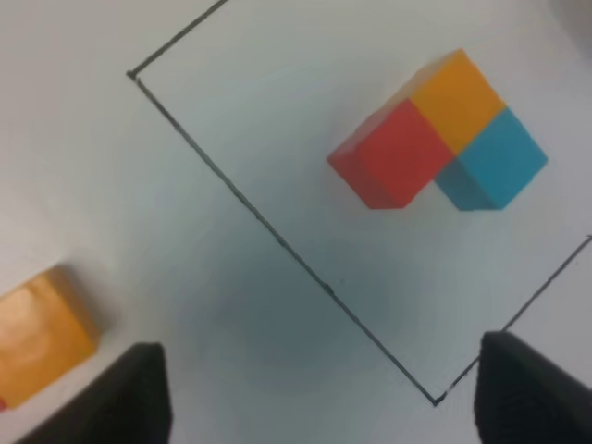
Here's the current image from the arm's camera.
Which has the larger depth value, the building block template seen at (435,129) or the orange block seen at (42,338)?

It would be the building block template.

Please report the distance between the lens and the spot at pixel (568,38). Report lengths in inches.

14 in or so.

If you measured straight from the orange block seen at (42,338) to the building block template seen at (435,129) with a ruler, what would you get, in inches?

They're about 8 in apart.

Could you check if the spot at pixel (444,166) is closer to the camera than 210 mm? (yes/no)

No.

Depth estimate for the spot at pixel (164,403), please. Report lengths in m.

It's roughly 0.11 m from the lens.

